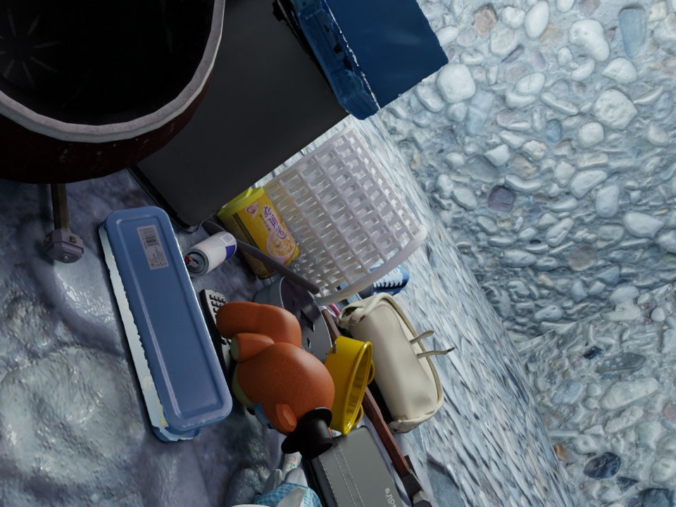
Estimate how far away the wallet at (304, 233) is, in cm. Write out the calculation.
Edges: (304, 210), (310, 265)
Real span ≈ 9.4 cm
Span in pixels = √((310 − 304)² + (265 − 210)²) = 55 px
Focal length ≈ 650 px
Distance = focal length × real span ÷ span in pixels = 650 × 9.4 ÷ 55 = 111.1 cm
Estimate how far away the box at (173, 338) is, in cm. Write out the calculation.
Edges: (132, 208), (198, 433)
Real span ≈ 20.8 cm
Span in pixels = √((198 − 132)² + (433 − 208)²) = 234 px
Distance = focal length × real span ÷ span in pixels = 650 × 20.8 ÷ 234 = 57.8 cm
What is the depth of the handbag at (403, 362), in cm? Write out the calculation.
Edges: (367, 297), (429, 419)
Real span ≈ 21.4 cm
Span in pixels = √((429 − 367)² + (419 − 297)²) = 137 px
Distance = focal length × real span ÷ span in pixels = 650 × 21.4 ÷ 137 = 101.5 cm
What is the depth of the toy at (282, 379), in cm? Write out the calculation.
Edges: (229, 302), (323, 453)
Real span ≈ 17.6 cm
Span in pixels = √((323 − 229)² + (453 − 302)²) = 178 px
Distance = focal length × real span ÷ span in pixels = 650 × 17.6 ÷ 178 = 64.3 cm
